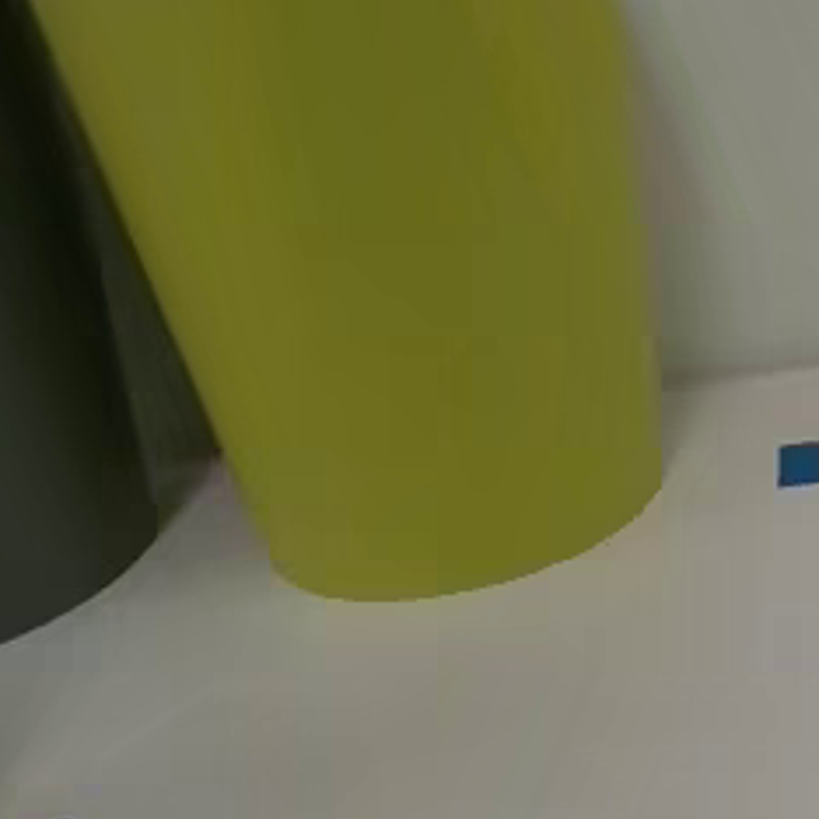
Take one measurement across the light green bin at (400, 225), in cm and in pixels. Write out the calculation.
Actual size ≈ 16.6 cm
Edges: (152, 285), (639, 185)
Size in the image = √((639 - 152)² + (285 - 185)²) = 497 px
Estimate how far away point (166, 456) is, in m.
0.63
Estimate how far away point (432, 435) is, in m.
0.45
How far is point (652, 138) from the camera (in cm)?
57.7
